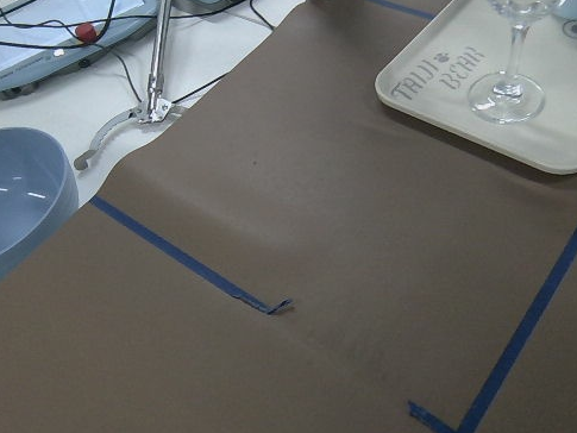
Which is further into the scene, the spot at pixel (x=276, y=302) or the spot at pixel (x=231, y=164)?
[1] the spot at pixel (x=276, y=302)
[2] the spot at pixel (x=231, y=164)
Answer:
[2]
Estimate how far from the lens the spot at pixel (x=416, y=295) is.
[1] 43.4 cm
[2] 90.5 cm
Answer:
[1]
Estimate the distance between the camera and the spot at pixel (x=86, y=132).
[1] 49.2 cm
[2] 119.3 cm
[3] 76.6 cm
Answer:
[3]
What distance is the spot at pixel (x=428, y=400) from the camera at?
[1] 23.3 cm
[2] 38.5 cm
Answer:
[2]
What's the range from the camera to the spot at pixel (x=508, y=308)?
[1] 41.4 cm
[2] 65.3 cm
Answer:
[1]
